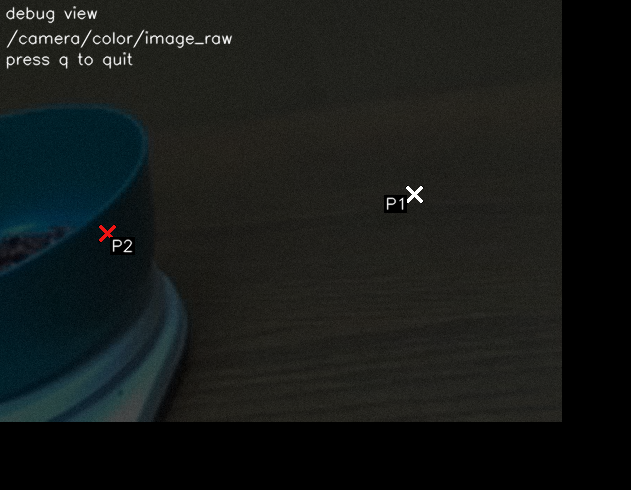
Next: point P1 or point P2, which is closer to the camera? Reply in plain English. Should be point P2.
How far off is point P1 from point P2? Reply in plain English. Straight line: 21.3cm.
